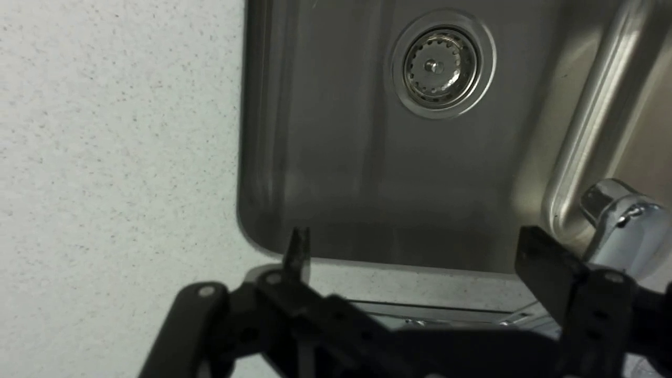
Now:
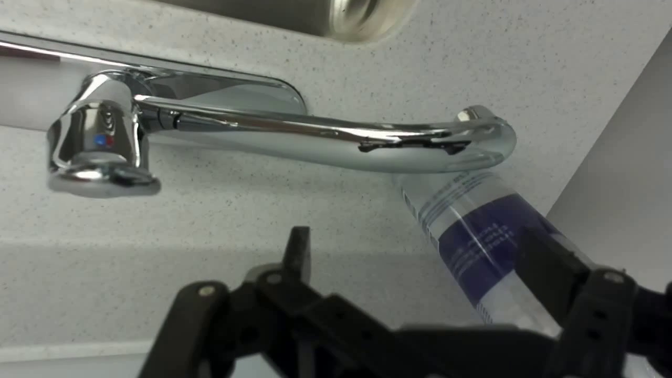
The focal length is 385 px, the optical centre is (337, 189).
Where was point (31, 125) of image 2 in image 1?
hidden
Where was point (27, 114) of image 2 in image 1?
hidden
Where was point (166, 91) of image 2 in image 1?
hidden
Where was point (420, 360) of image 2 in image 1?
on the gripper
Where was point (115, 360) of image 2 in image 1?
out of view
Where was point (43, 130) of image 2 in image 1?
hidden
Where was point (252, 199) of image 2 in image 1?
out of view
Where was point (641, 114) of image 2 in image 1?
out of view
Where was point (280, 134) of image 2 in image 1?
out of view
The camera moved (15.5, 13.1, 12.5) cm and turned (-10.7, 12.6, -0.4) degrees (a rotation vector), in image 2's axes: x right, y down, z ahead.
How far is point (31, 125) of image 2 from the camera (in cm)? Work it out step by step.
In image 1: hidden, so can't triangulate
Estimated depth ≈ 25.6 cm
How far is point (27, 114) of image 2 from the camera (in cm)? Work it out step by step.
In image 1: hidden, so can't triangulate
Estimated depth ≈ 25.1 cm
